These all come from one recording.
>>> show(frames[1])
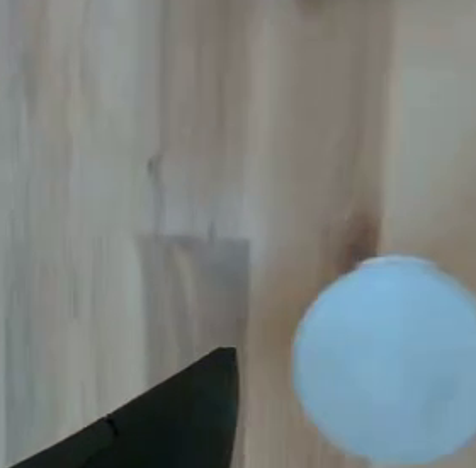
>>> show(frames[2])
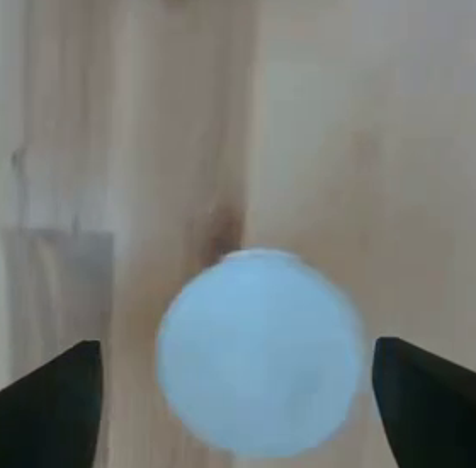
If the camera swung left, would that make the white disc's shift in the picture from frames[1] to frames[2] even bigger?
no
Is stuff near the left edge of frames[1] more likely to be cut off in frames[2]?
yes
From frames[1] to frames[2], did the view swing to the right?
yes
